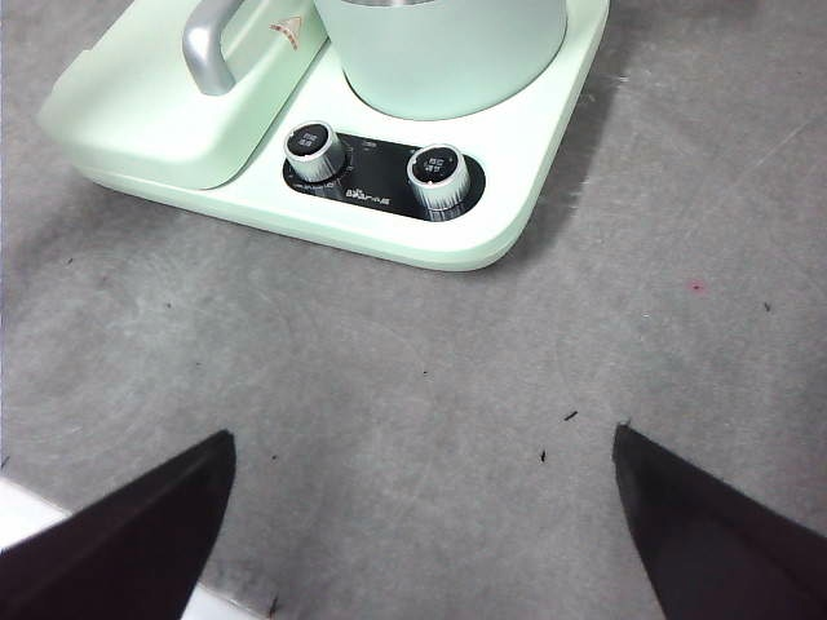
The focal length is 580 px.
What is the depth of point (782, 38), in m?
0.412
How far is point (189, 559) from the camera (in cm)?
10.3
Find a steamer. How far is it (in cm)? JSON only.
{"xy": [439, 53], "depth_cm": 32.6}
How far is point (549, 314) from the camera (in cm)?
35.1
